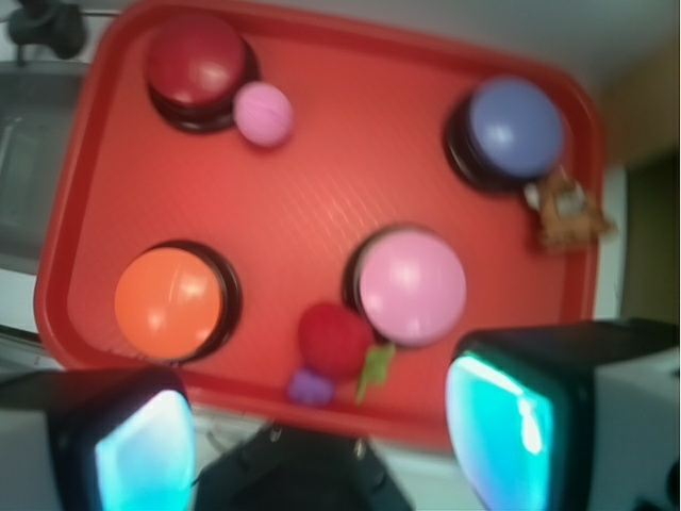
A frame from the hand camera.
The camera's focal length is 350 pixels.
Query: If you measured both the pink ball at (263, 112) and the pink button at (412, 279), which would turn out narrower?
Result: pink ball
Query: I need the pink button at the tray at (287, 212). Do I move it left or right in the picture?
Result: left
Query: If you use the pink button as a reference, is the pink ball on the left or the right in the photo?
Result: left
Query: In the wrist camera image, which vertical direction is the pink ball from the tray at (287, 212)? Reply with down or up.
Result: up
